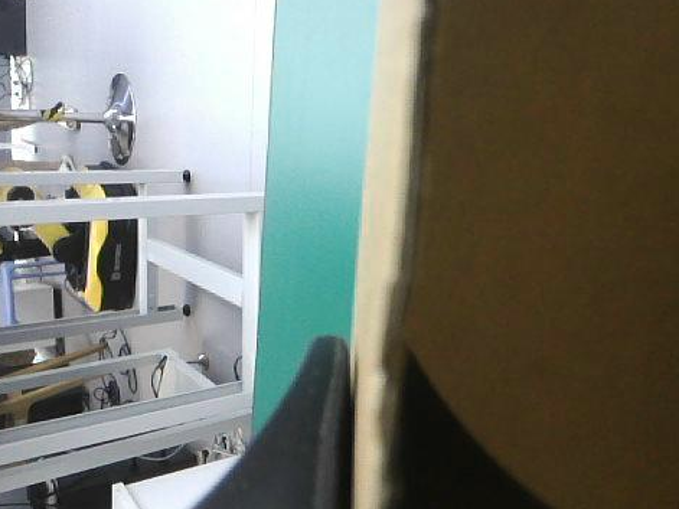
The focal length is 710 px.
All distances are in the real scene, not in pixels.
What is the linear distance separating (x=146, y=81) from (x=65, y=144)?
1.362 metres

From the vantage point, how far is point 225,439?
8.202 ft

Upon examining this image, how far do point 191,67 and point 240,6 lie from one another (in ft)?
1.594

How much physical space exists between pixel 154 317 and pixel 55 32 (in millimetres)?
2482

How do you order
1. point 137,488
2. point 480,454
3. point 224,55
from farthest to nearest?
point 224,55 → point 137,488 → point 480,454

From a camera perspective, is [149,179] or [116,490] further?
[149,179]

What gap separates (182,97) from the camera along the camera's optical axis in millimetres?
3009

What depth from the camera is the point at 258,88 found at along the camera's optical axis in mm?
2456

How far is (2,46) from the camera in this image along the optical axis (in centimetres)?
530.7

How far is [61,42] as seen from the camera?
451.8 cm

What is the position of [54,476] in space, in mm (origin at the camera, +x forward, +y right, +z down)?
(2037, -779, 604)

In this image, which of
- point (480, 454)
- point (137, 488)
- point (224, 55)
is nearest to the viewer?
point (480, 454)

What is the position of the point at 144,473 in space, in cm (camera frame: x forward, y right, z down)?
(249.0, -65.2, 73.2)

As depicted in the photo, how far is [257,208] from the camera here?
2.088 m

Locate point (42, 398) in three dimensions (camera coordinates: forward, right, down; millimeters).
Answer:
(3562, -1430, 690)

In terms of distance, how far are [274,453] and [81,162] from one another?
14.520ft

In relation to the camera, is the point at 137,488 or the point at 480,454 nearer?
the point at 480,454

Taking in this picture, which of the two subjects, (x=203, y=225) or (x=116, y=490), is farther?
(x=203, y=225)

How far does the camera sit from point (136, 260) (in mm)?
3395

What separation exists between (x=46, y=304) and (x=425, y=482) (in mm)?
5148

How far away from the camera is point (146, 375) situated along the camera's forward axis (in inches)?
131.15

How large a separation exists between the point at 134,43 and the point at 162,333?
140.4 centimetres

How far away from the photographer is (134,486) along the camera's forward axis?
1.903 metres
